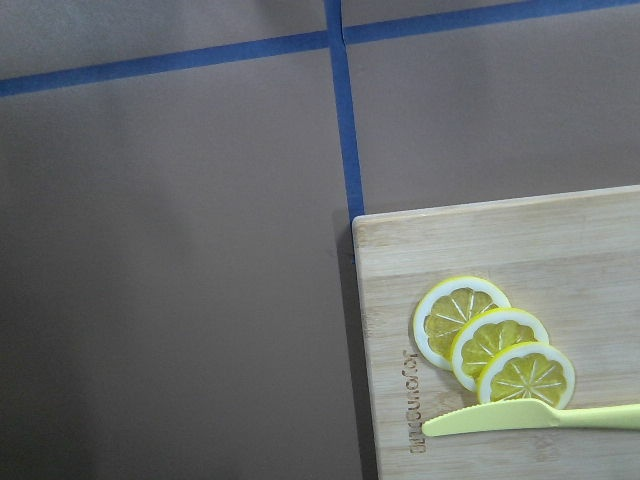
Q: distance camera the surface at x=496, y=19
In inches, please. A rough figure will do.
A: approx. 11 inches
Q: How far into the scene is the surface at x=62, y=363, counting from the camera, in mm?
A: approx. 318 millimeters
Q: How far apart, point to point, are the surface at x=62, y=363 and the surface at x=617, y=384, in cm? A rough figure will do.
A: approx. 36 centimeters
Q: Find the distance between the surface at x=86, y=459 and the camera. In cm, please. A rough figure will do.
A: approx. 33 centimeters
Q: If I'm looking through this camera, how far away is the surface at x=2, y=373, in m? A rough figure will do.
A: approx. 0.32 meters
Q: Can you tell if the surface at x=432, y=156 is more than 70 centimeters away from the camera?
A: no
